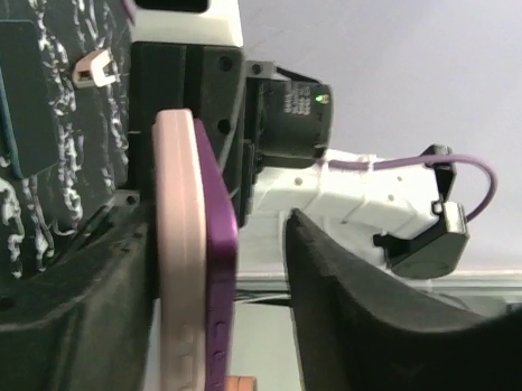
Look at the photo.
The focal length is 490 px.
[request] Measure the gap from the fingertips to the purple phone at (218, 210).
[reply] 0.028 meters
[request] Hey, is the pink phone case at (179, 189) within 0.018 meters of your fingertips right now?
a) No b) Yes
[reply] a
